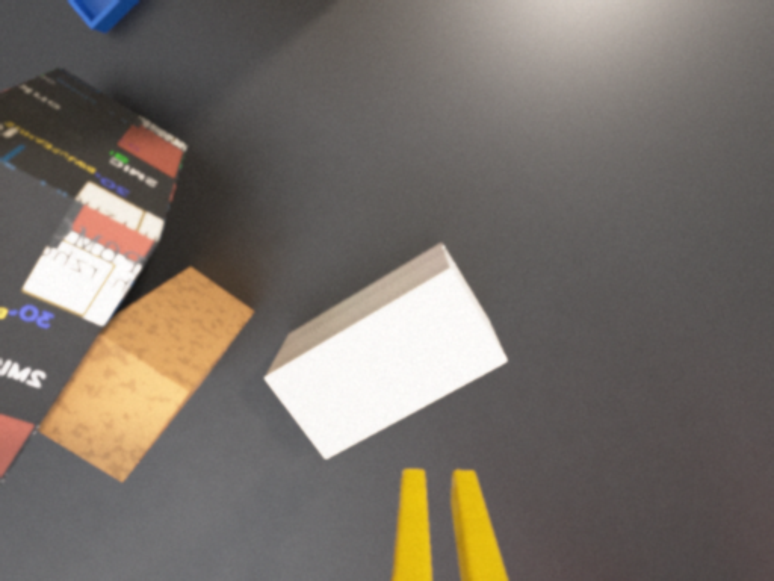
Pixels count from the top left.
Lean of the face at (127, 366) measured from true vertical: 90 degrees
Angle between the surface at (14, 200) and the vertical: 70 degrees
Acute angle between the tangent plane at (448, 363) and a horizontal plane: 0 degrees
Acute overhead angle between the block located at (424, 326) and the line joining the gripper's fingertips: 33 degrees
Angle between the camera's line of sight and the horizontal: 73 degrees
